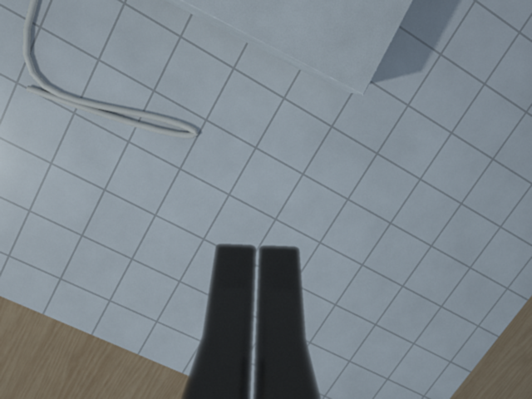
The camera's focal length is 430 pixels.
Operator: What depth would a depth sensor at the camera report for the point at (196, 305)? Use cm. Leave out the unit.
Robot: 46.7
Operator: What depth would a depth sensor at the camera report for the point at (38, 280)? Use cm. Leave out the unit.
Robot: 44.7
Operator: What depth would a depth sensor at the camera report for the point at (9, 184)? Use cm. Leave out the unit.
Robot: 41.7
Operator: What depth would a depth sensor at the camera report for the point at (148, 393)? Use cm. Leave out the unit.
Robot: 144.7
